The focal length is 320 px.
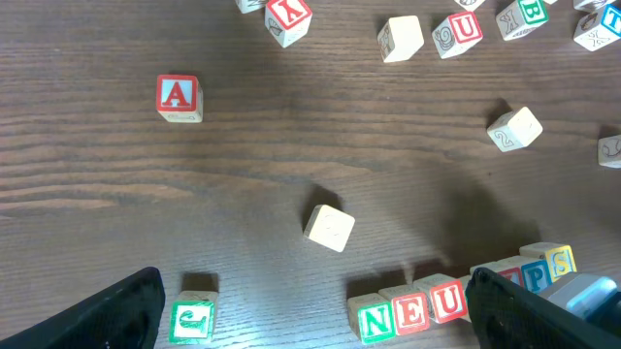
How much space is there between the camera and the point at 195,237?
0.265 meters

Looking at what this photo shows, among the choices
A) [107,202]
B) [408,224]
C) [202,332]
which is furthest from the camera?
[408,224]

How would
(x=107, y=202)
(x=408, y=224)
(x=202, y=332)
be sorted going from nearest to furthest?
(x=202, y=332)
(x=107, y=202)
(x=408, y=224)

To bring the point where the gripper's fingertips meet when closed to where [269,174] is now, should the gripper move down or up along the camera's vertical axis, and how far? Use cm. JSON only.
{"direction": "up", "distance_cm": 3.4}

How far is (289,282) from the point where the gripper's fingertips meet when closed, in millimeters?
190

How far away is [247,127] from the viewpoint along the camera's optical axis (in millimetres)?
284

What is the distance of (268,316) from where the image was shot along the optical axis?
268 millimetres

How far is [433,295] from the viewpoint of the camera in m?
0.264

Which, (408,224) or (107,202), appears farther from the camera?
(408,224)

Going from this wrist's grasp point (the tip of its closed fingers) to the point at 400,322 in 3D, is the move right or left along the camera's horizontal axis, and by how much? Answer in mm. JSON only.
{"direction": "right", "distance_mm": 72}

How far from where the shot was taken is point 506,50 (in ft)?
1.126

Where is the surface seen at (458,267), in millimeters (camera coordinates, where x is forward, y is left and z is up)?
(304, -141, -89)

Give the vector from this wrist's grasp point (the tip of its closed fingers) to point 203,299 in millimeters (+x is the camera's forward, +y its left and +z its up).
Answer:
(149, 84, -63)

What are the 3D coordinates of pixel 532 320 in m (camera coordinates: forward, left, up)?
(0.065, -0.046, -0.030)

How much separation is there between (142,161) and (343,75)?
198 mm

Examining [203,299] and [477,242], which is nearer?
[203,299]

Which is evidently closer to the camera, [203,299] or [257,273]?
[203,299]

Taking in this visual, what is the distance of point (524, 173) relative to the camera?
32.9 cm

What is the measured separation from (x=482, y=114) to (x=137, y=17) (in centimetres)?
34.7

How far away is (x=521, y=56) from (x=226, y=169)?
339 mm

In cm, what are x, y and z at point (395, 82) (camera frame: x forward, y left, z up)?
(31.4, -8.3, 9.2)

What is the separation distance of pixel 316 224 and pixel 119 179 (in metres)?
0.167

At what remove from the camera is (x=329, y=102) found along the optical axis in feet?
0.983

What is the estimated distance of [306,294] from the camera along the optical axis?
0.904 ft

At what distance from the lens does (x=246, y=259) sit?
270mm

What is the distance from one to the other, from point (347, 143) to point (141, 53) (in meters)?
0.201

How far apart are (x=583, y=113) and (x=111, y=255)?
1.632 feet
